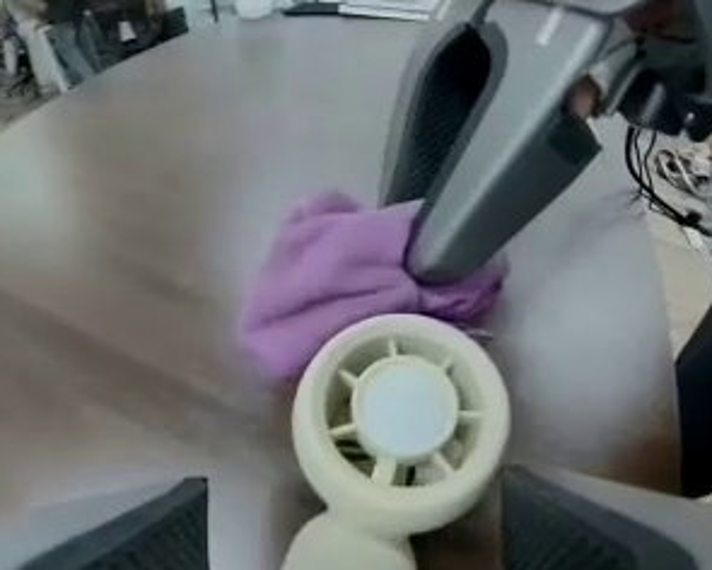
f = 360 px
**Question:** Say the depth of the spot at [114, 269].
Options: 393 mm | 206 mm | 108 mm
**Answer:** 206 mm

**Question:** farther from camera: the cream fan located at [401, 414] or the spot at [20, 414]?
Options: the cream fan located at [401, 414] | the spot at [20, 414]
**Answer:** the spot at [20, 414]

**Question:** between the spot at [119, 423] and the spot at [191, 341] which is further from camera
Options: the spot at [191, 341] | the spot at [119, 423]
**Answer:** the spot at [191, 341]

**Question:** Is the spot at [95, 266] less than 270 mm from the camera?
Options: Yes | No
**Answer:** Yes

**Question:** Tell me the distance from the camera to the spot at [435, 431].
Options: 93 mm | 49 mm
**Answer:** 93 mm

**Question:** Estimate depth: the spot at [430, 409].
Options: 97 mm | 160 mm
**Answer:** 97 mm

**Question:** How far do you reckon the cream fan located at [401, 414] is from the spot at [114, 269]?
Options: 405 mm | 204 mm | 805 mm
**Answer:** 204 mm

